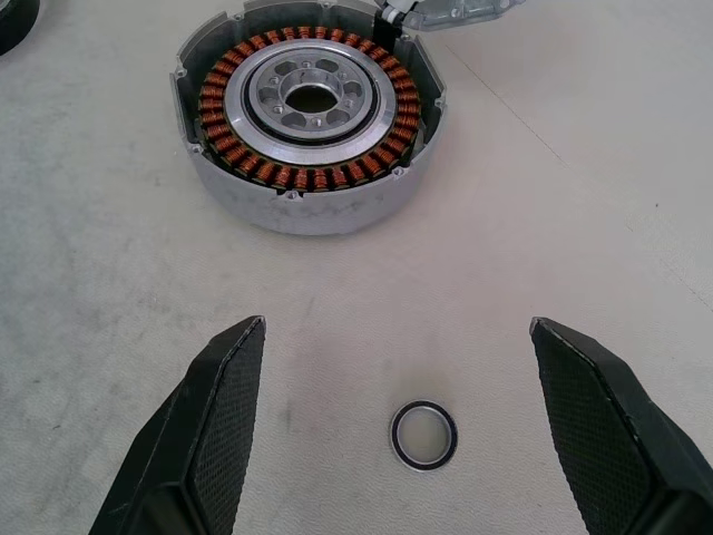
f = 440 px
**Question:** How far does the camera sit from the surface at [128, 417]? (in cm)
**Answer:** ~13.1 cm.

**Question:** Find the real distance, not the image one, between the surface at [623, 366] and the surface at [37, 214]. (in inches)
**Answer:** ~7.2 in.

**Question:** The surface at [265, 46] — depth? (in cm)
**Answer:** ~17.0 cm.

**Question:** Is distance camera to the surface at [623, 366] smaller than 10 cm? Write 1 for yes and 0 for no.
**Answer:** 1

